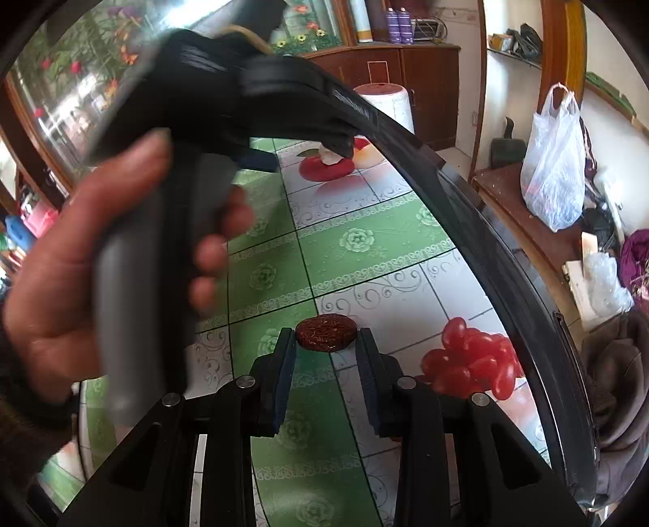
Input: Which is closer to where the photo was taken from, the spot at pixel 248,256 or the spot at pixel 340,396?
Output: The spot at pixel 340,396
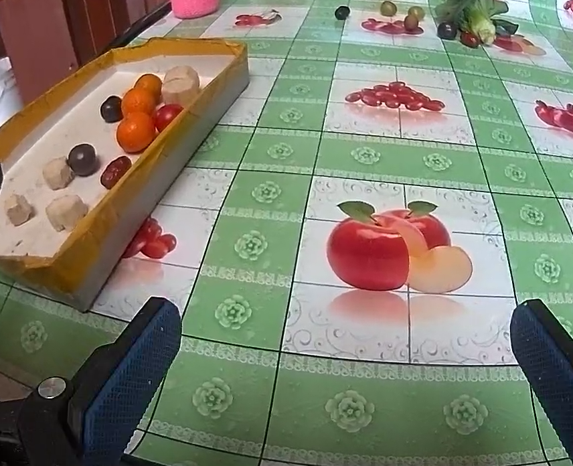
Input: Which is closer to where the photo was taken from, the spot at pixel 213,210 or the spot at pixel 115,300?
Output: The spot at pixel 115,300
